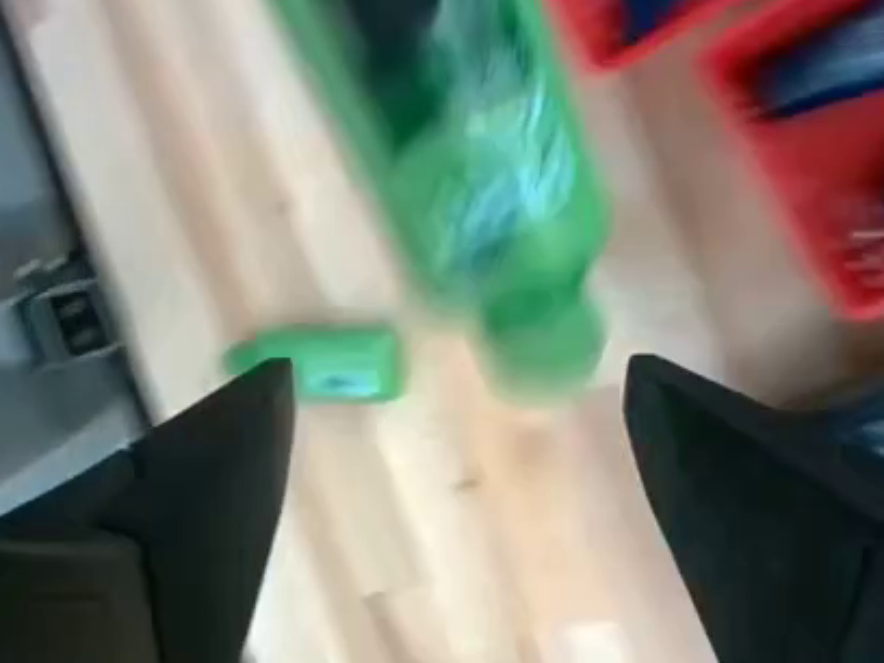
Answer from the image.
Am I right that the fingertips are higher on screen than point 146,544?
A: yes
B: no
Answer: A
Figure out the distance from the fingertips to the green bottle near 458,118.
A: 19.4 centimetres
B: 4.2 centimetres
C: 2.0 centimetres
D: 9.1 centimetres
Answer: B
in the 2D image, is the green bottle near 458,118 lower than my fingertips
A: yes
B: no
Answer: B
